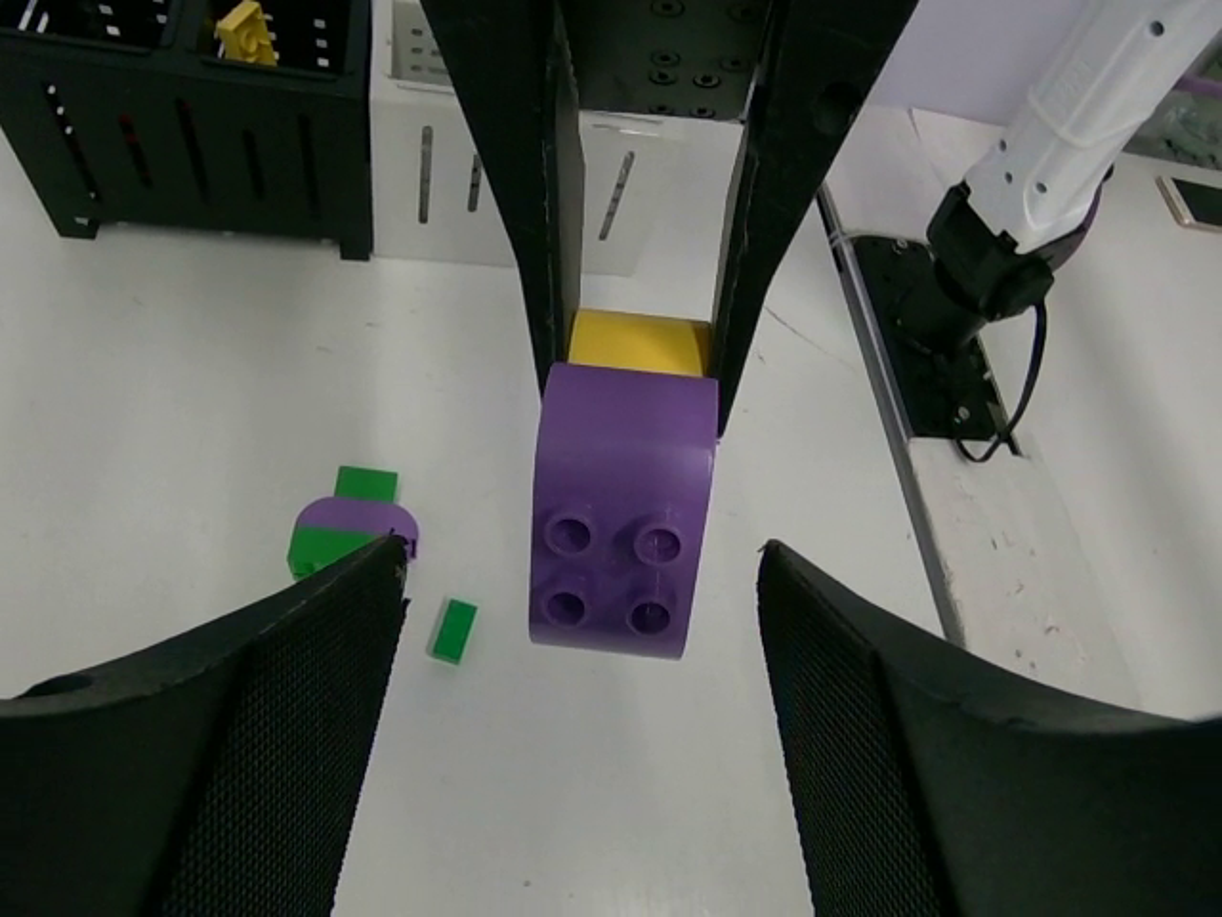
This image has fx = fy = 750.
How wide must the gripper open to fit around the purple lego?
(A) 6.3 centimeters (B) 1.5 centimeters (C) 3.0 centimeters (D) 0.7 centimeters
C

Straight-line distance, the purple lego seen at [621, 501] to the black slatted plastic rack seen at [191, 134]?
(A) 42.1 centimeters (B) 24.8 centimeters (C) 14.6 centimeters (D) 8.6 centimeters
A

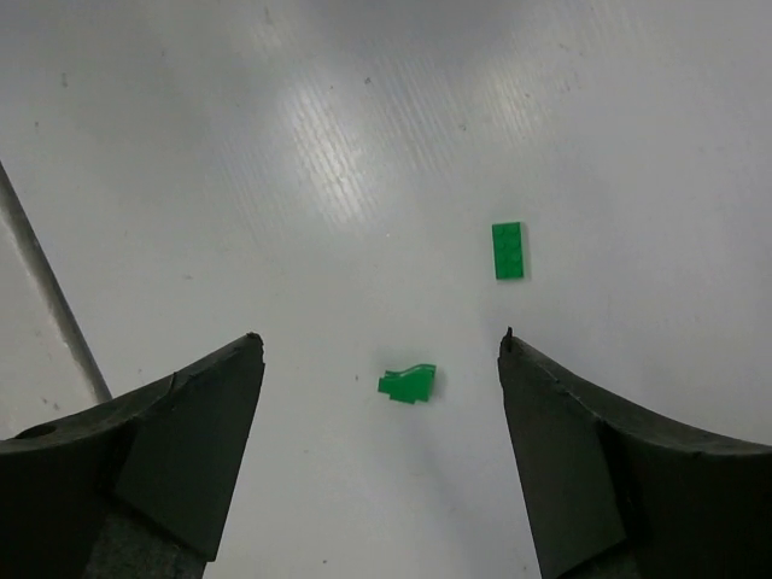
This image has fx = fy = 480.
How wide must the gripper open to fit around the chunky green lego?
(A) 2.0 centimeters (B) 3.1 centimeters
A

Straight-line distance, the chunky green lego seen at [408, 384] to the flat green plate seen at [508, 250]?
(A) 9.9 centimeters (B) 4.5 centimeters (C) 6.7 centimeters
A

